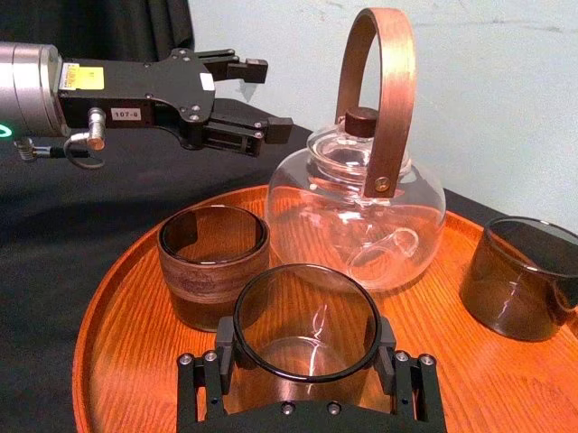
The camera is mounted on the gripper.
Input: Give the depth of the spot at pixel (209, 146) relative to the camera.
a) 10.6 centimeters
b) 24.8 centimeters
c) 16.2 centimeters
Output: b
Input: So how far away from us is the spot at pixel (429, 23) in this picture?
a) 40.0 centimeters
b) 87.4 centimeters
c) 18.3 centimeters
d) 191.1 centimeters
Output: a
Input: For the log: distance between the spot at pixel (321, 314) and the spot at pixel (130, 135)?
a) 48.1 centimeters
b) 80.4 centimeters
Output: a
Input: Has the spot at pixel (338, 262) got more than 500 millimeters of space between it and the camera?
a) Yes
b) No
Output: b
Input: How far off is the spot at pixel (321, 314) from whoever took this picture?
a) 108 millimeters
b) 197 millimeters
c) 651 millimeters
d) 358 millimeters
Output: b
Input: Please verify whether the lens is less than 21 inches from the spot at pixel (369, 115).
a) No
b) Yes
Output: b
